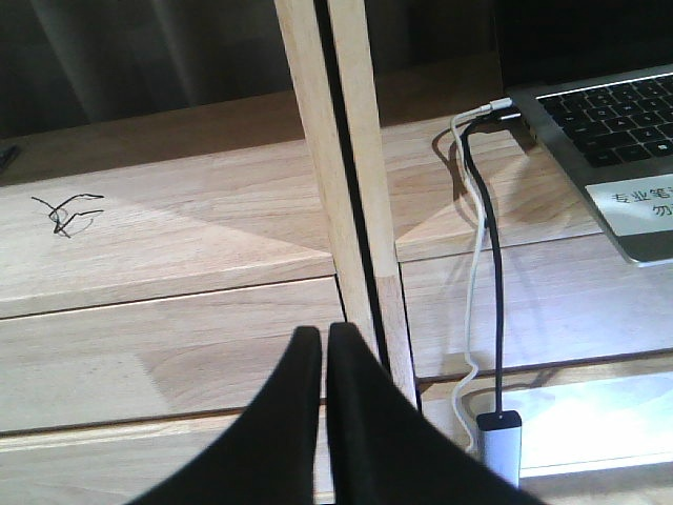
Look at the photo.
**Which is farther away in this picture, the upright post at (367, 158) or the surface at (588, 303)?**
surface at (588, 303)

**Tell me the distance from the camera to the surface at (362, 83). Measure in centimeters. Round it. Number only.**
28

**From the camera's point of view, is the surface at (584, 277) or the surface at (636, 265) farther away?**
surface at (584, 277)

**In this picture, how far from the camera is the surface at (238, 470)? Measure in centimeters. Round it. Number only.**
6

**distance from camera to the surface at (181, 57)? Measure in centimeters. Round it. Number only.**
68

**Quick one: depth of the surface at (179, 32)? Measure in centimeters. Round it. Number only.**
66

